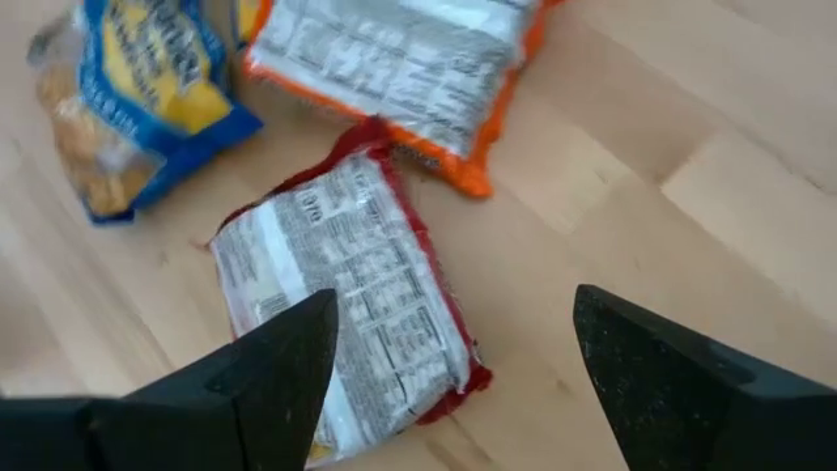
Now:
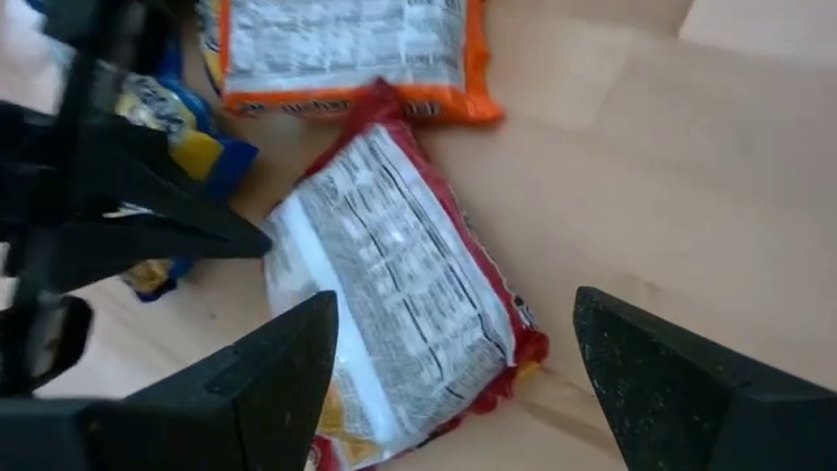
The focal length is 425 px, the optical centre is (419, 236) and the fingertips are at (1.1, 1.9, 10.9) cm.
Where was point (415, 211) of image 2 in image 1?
[396, 251]
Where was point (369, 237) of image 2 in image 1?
[346, 265]
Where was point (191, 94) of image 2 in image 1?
[210, 33]
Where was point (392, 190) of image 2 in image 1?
[375, 226]
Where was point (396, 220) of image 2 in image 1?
[376, 255]
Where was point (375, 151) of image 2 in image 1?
[362, 183]
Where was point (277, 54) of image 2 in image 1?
[314, 48]
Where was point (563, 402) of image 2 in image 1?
[459, 449]
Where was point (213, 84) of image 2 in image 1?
[235, 31]
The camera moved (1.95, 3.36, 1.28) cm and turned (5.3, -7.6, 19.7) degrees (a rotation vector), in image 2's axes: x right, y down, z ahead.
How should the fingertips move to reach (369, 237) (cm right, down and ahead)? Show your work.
Match in image 1: (346, 265)
Lens distortion: small
With the camera's turn undone = (346, 265) rotated by (-5.3, 7.6, -19.7) degrees = (422, 317)
Shift in y = 317 - 237 = 80 px
Pixels from centre = 317 - 236 = 81 px
Depth = (focal length · move down - pixels from centre · move ahead) / shift = (425 · 3.36 - 81 · 1.28) / 80 = (1428 - 103.68) / 80 = 1324.32 / 80 = 16.6 cm
Right of the camera = (x - centre x) · depth / focal length = (369 - 419) · 16.6 / 425 = -2.0 cm
Down from the camera = (y - centre y) · depth / focal length = (237 - 236) · 16.6 / 425 = 0.0 cm
From the fingertips = (right, down, depth) - fingertips = (-2.0, 0.0, 16.6) - (1.1, 1.9, 10.9) = (-3.1, -1.9, 5.7) cm
Is that point where the fingertips would close? no
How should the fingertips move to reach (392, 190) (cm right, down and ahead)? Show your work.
Match in image 1: (375, 226)
Lens distortion: small
With the camera's turn undone = (375, 226) rotated by (-5.3, 7.6, -19.7) degrees = (436, 270)
Shift in y = 270 - 190 = 80 px
Pixels from centre = 270 - 236 = 34 px
Depth = (focal length · move down - pixels from centre · move ahead) / shift = (425 · 3.36 - 34 · 1.28) / 80 = (1428 - 43.52) / 80 = 1384.48 / 80 = 17.3 cm
Right of the camera = (x - centre x) · depth / focal length = (392 - 419) · 17.3 / 425 = -1.1 cm
Down from the camera = (y - centre y) · depth / focal length = (190 - 236) · 17.3 / 425 = -1.9 cm
From the fingertips = (right, down, depth) - fingertips = (-1.1, -1.9, 17.3) - (1.1, 1.9, 10.9) = (-2.2, -3.8, 6.4) cm
Is that point where the fingertips would close? no
